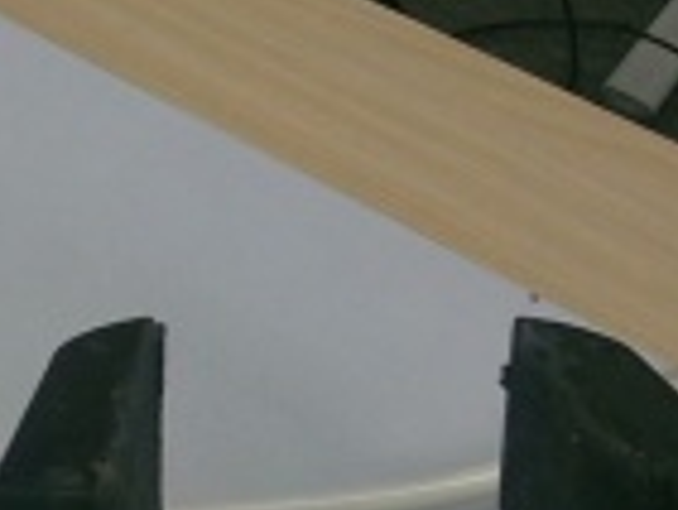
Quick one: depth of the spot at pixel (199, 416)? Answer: approx. 22.3 cm
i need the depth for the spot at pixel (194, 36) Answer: approx. 33.4 cm
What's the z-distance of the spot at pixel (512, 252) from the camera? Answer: approx. 29.6 cm
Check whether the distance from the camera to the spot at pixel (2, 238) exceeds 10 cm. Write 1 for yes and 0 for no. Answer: 1
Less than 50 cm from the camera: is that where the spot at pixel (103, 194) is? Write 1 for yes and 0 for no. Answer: 1
